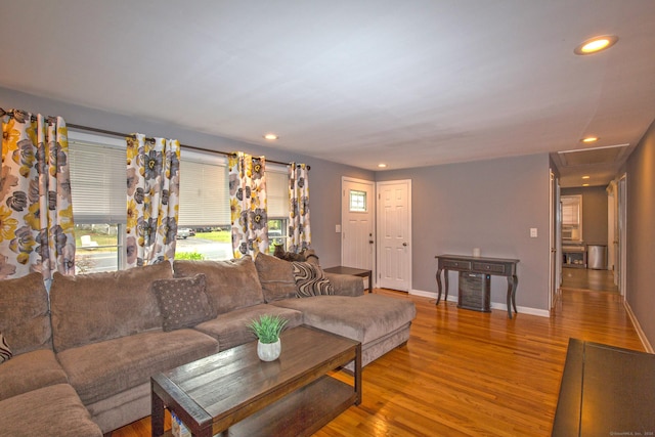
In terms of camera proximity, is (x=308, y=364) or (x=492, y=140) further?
(x=492, y=140)

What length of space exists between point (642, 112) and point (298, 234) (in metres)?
3.78

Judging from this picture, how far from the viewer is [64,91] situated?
245cm

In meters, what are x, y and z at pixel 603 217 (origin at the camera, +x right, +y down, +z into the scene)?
(7.39, -0.03, 8.55)

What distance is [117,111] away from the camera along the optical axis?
2887 millimetres

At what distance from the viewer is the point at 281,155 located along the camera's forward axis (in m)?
4.50

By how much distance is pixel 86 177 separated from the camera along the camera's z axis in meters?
2.83

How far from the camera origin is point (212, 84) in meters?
2.29

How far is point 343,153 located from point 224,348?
301 cm

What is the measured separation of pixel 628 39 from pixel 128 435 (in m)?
3.66

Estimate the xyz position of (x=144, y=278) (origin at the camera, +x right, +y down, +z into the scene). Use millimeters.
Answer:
(-1563, 516, 2732)

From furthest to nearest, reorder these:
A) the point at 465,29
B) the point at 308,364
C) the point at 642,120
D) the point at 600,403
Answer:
the point at 642,120 → the point at 308,364 → the point at 465,29 → the point at 600,403

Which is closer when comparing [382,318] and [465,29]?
[465,29]

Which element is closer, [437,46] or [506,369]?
[437,46]

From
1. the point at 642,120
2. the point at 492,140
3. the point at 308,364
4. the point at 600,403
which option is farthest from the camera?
the point at 492,140

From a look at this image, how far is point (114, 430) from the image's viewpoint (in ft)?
6.63

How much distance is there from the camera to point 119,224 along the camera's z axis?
3064 mm

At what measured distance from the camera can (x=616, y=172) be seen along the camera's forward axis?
250 inches

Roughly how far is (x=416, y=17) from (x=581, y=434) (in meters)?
1.74

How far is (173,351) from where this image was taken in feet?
7.33

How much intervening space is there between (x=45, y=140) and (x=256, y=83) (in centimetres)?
178

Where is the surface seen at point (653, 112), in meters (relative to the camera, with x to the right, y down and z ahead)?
(2.84, -0.93, 2.78)

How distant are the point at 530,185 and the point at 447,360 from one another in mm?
3008
